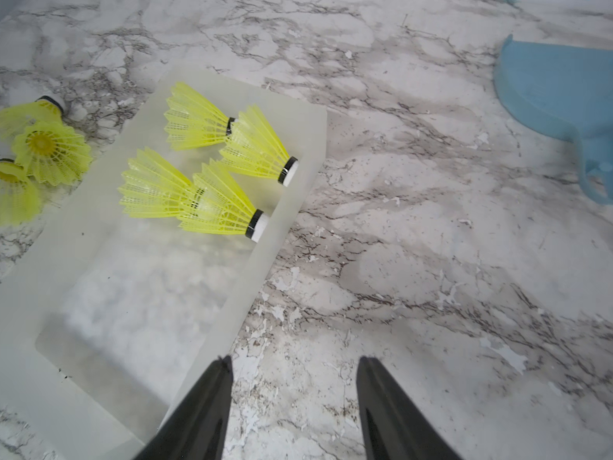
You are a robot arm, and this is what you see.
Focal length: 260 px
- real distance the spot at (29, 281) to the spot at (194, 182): 15.7 centimetres
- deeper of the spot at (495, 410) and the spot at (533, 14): the spot at (533, 14)
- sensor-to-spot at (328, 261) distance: 23.5 centimetres
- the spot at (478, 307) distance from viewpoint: 21.8 centimetres
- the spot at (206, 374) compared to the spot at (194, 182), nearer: the spot at (206, 374)
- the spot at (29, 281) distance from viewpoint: 19.7 centimetres
